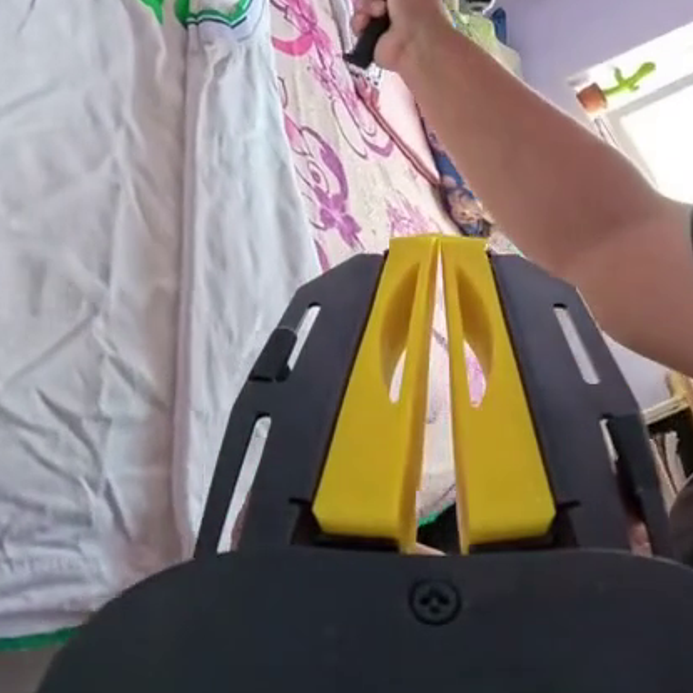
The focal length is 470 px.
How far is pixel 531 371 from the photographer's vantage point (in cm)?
8.1

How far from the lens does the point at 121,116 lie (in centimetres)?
22.3

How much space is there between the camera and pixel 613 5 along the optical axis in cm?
145.8

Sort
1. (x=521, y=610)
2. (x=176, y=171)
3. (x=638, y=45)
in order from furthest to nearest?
(x=638, y=45) > (x=176, y=171) > (x=521, y=610)

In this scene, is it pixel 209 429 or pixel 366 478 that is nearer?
pixel 366 478

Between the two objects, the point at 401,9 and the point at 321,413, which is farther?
the point at 401,9

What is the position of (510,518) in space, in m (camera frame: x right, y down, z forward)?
(0.023, 0.026, 0.065)

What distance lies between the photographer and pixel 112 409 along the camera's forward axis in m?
0.184

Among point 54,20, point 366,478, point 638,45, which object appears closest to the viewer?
point 366,478

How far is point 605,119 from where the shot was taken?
150.8 cm

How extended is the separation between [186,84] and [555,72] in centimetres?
189.9

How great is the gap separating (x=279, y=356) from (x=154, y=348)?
0.134 meters

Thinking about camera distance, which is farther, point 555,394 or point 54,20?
point 54,20

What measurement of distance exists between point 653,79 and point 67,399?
6.953 ft

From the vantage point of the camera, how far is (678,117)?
4.377 feet

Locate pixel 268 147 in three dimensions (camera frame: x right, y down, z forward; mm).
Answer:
(-69, -159, 364)

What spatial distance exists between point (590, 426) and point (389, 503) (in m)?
0.035

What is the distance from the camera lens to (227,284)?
0.262 metres

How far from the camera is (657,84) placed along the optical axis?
1.401 m

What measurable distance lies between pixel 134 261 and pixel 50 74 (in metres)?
0.102

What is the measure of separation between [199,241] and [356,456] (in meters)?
0.204

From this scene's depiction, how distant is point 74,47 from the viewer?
19.8cm

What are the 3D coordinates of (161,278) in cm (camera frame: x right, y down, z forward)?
(-9.1, -3.0, 22.3)
